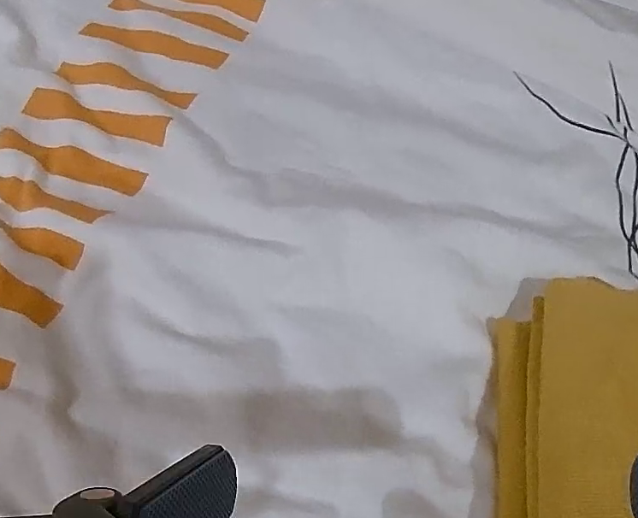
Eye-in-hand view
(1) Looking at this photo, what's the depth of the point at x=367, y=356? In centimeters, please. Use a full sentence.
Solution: Relative to the camera, the point at x=367, y=356 sits at a depth of 23.2 centimeters.
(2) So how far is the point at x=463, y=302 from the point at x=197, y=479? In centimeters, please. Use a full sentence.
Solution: The segment joining the point at x=463, y=302 and the point at x=197, y=479 has a length of 15.1 centimeters.
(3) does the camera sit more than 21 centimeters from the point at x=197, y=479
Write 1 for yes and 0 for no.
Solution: 0
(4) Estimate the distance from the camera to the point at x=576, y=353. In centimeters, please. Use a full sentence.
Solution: Looking through the camera, the point at x=576, y=353 is about 23.4 centimeters away.
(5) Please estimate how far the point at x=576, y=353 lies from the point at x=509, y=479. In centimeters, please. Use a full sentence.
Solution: The actual distance between the point at x=576, y=353 and the point at x=509, y=479 is close to 6.2 centimeters.
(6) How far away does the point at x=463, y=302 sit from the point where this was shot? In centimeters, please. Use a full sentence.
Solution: The range from the camera to the point at x=463, y=302 is 24.7 centimeters.
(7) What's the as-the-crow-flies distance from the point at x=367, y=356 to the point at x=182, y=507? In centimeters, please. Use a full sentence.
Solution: The point at x=367, y=356 and the point at x=182, y=507 are 12.7 centimeters apart.
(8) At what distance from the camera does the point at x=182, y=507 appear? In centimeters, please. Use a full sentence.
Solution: The distance between the lens and the point at x=182, y=507 is 11.4 centimeters.
